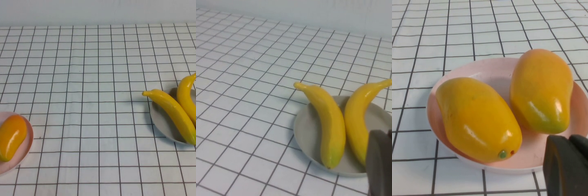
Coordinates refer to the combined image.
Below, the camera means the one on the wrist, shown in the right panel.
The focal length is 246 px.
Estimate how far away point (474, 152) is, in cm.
21.3
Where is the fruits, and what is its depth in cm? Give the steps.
Location: (477, 118)
Edges: (444, 128), (510, 110)
Size in pixels = √((510 - 444)² + (128 - 110)²) = 68 px
Actual size ≈ 6.4 cm
Depth = focal length × actual size / size in pixels = 246 × 6.4 / 68 = 23.2 cm
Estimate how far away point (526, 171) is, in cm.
23.3
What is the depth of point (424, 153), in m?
0.263
